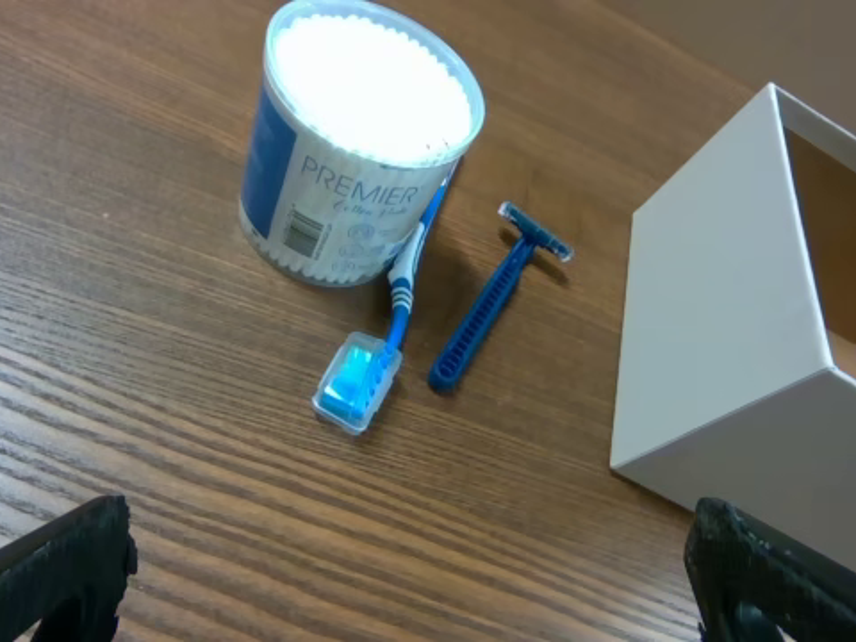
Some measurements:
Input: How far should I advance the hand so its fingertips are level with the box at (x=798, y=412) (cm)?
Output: about 8.6cm
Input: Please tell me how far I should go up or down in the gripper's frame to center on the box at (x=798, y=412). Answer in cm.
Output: down by 3.8cm
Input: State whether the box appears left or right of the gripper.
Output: right
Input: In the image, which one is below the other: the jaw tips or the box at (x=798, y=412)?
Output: the jaw tips
